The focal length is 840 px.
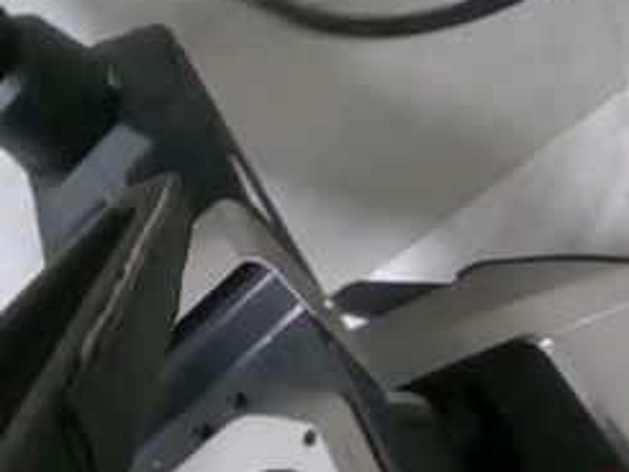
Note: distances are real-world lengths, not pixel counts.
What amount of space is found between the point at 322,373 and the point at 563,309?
0.831 ft

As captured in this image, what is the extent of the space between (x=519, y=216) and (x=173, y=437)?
23.22 inches

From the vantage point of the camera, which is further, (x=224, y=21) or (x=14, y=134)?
(x=224, y=21)

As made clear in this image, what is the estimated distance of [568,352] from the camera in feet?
1.94

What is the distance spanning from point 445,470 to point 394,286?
0.981 ft

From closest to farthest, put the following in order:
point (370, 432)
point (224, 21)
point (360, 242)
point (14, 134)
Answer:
point (370, 432), point (14, 134), point (224, 21), point (360, 242)

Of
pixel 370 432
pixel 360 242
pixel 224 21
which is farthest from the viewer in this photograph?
pixel 360 242

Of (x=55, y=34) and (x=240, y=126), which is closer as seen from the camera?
(x=55, y=34)

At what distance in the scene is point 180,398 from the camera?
0.47m

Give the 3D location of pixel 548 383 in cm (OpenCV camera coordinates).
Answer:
(16.9, 10.7, 59.2)

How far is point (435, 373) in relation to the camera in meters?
0.63

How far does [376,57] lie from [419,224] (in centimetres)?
26.0

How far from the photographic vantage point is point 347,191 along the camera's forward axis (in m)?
0.93

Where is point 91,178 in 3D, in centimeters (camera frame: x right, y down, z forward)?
(-13.7, -3.7, 55.7)

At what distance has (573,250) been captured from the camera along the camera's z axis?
889 millimetres

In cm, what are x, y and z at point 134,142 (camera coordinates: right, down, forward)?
(-10.9, -5.9, 54.9)

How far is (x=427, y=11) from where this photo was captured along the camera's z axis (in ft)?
2.60

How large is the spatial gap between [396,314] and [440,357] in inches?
2.71

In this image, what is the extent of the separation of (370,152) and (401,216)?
0.12 meters

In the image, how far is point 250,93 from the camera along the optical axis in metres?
0.80

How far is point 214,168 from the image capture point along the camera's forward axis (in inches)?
20.32

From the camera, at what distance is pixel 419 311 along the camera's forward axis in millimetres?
680
